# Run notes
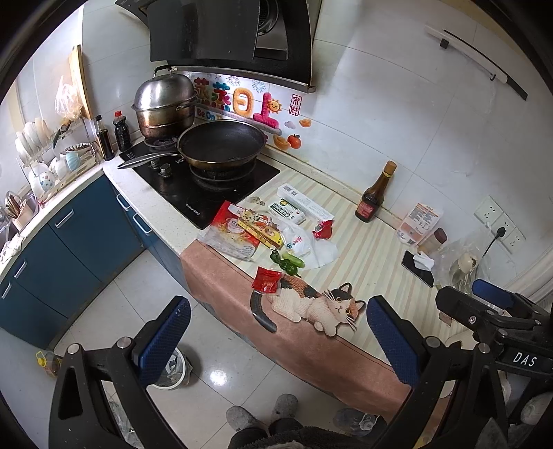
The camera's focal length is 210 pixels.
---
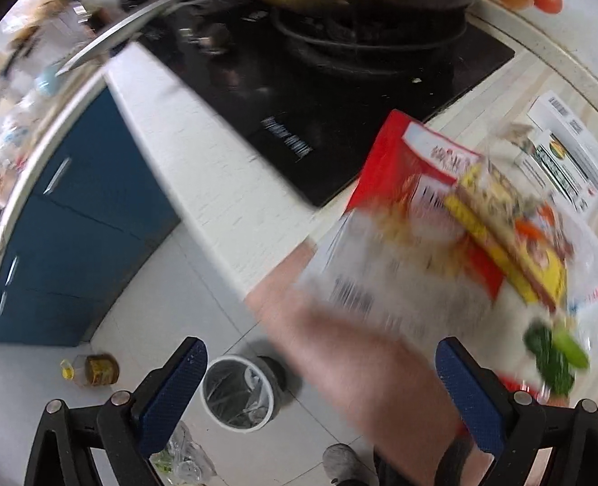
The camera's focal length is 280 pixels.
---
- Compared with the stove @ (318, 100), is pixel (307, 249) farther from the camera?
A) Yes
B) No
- B
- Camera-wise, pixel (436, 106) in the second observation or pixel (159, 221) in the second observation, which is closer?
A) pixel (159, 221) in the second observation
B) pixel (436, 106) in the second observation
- B
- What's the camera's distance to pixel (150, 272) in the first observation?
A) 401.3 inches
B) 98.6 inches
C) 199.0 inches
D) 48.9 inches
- D
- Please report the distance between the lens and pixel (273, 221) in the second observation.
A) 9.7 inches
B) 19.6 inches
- A
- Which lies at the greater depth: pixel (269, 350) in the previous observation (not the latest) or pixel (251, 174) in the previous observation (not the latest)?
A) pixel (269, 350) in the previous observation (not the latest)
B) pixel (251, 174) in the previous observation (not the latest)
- B
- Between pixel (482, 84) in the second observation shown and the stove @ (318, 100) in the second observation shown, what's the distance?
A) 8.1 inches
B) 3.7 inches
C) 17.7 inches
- A
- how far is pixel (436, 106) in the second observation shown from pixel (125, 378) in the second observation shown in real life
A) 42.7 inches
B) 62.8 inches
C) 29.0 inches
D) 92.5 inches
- B
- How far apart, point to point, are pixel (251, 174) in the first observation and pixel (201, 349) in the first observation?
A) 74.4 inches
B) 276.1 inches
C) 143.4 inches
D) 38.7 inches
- D
